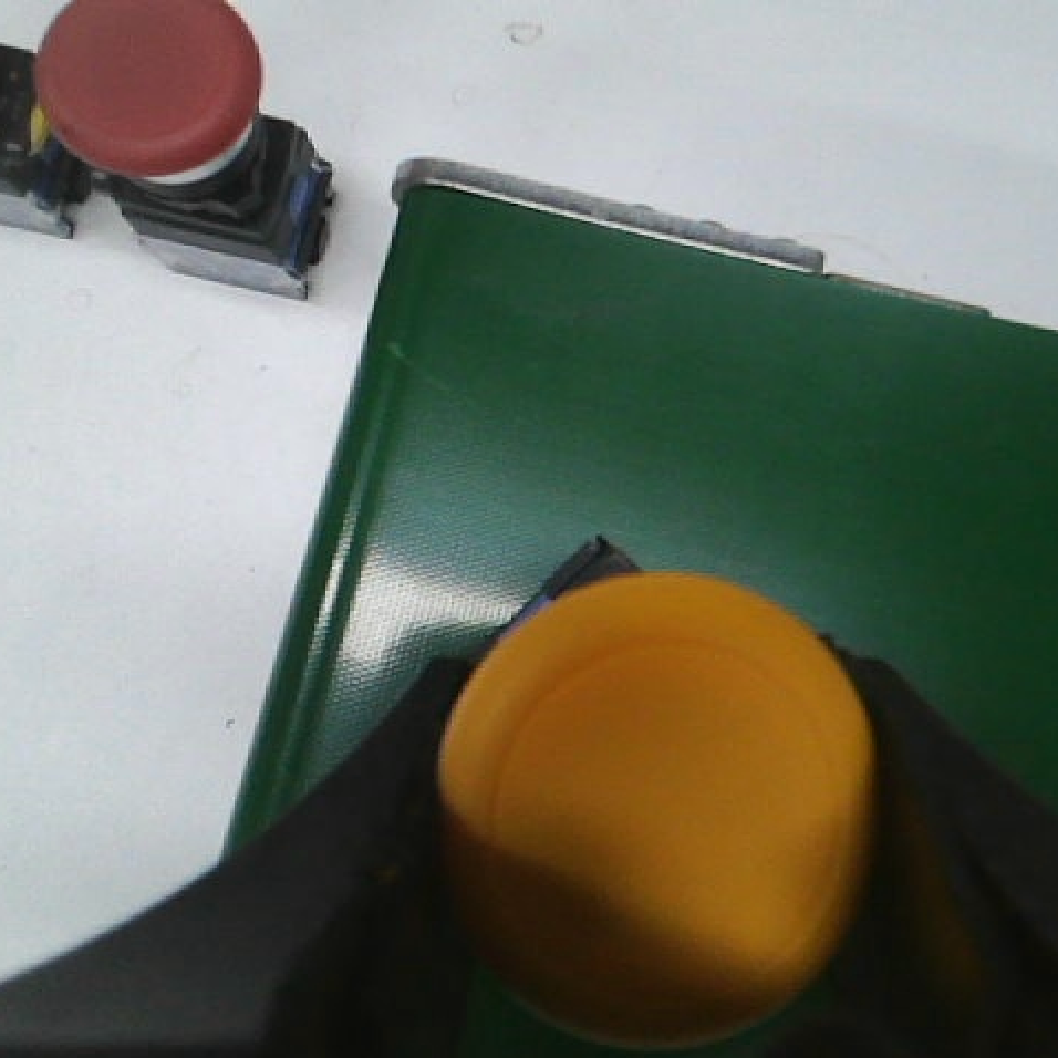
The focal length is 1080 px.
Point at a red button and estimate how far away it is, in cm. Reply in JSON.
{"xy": [149, 83], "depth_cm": 19.1}
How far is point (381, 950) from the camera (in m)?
0.08
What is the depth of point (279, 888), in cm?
7.5
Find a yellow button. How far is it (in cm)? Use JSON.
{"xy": [660, 751], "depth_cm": 9.8}
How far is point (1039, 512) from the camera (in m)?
0.20
